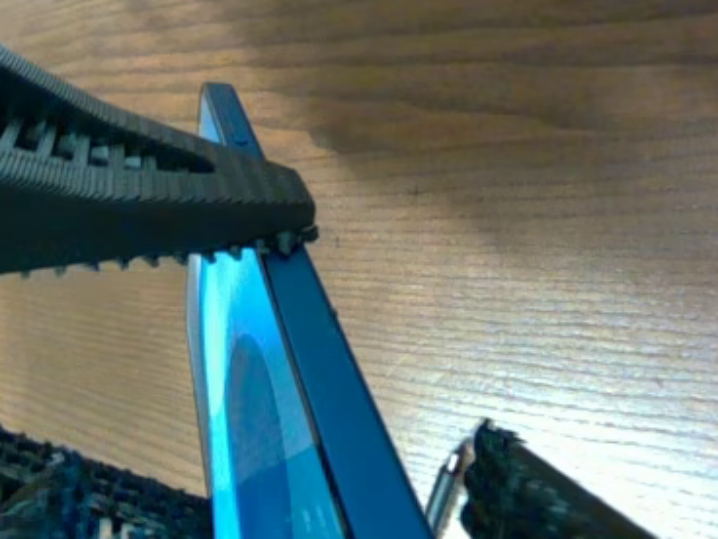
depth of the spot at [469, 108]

23.6 cm

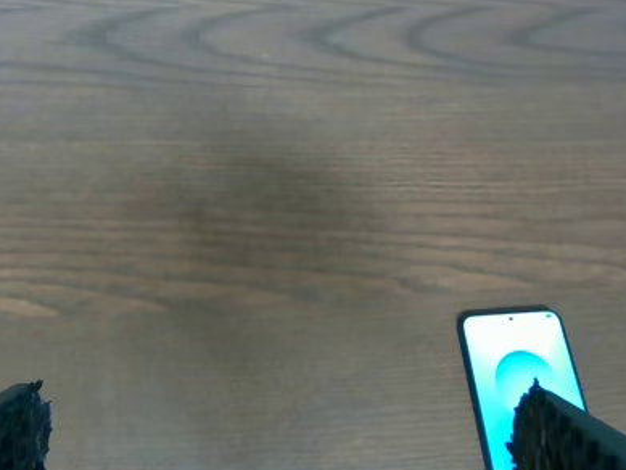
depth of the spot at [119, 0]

47.0 cm

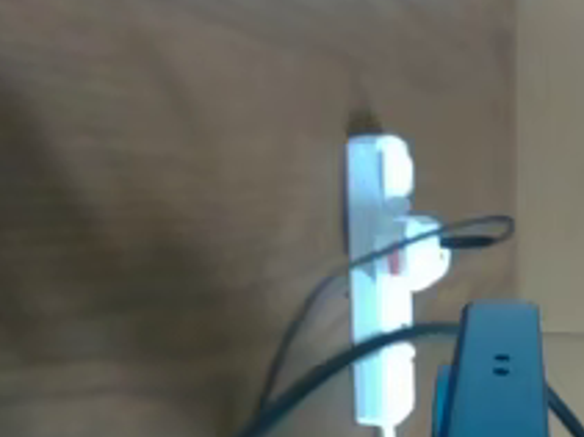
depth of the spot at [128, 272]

44.1 cm

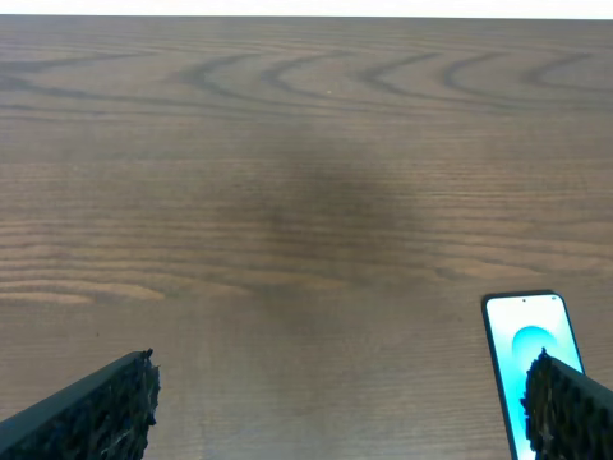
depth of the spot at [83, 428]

7.4 cm

